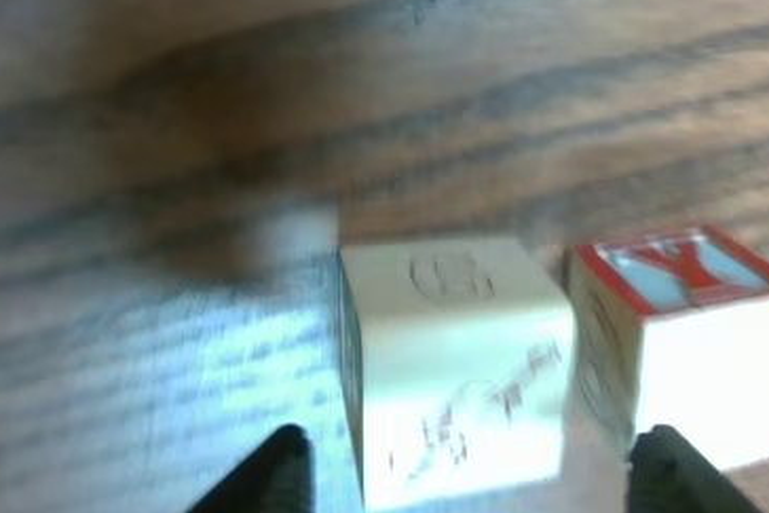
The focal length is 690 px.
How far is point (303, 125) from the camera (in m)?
0.10
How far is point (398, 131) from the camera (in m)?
0.11
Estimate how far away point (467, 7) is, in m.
0.10
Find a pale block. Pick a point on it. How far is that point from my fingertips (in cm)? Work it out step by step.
Where the fingertips would meet: at (459, 464), depth ≈ 9.5 cm
Pale block: at (455, 313), depth ≈ 9.3 cm
Ahead = object depth - fingertip depth = 9.3 - 9.5 = -0.2 cm
Right of the fingertips ≈ -0.1 cm
Down from the fingertips ≈ -2.1 cm
Total distance = √(ahead² + right² + down²) = √((-0.2)² + (-0.1)² + (-2.1)²) = 2.1 cm
